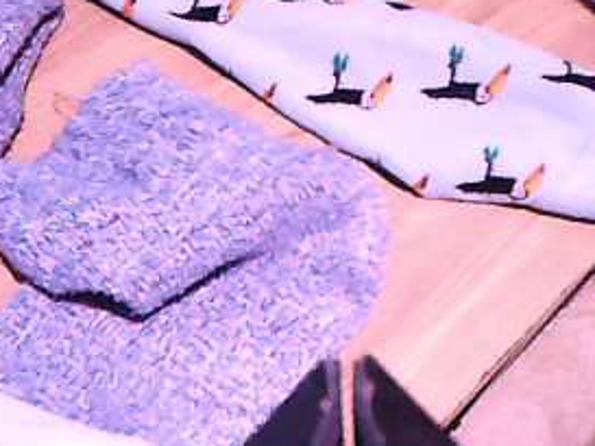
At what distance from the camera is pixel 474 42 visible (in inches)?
13.85

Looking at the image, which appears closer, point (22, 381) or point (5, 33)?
point (22, 381)

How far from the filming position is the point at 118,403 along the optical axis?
0.274 meters

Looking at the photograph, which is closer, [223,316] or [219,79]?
[223,316]

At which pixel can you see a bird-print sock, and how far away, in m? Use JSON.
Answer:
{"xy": [299, 22], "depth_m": 0.360}

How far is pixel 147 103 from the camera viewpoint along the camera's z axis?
30.4 centimetres

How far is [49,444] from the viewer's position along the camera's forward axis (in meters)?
0.227

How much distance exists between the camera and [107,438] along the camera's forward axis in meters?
0.236

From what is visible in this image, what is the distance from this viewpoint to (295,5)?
36.3 centimetres

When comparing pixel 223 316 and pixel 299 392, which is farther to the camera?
pixel 223 316

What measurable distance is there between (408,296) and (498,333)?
0.098 ft

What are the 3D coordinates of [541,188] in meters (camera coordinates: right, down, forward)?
(0.082, -0.012, 0.329)

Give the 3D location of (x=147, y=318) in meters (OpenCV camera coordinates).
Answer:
(-0.044, 0.028, 0.288)

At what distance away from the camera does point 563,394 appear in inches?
46.92

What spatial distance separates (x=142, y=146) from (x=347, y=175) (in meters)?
0.062

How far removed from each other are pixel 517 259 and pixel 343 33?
104mm

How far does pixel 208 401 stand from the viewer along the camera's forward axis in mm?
276

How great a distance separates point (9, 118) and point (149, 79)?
46 millimetres
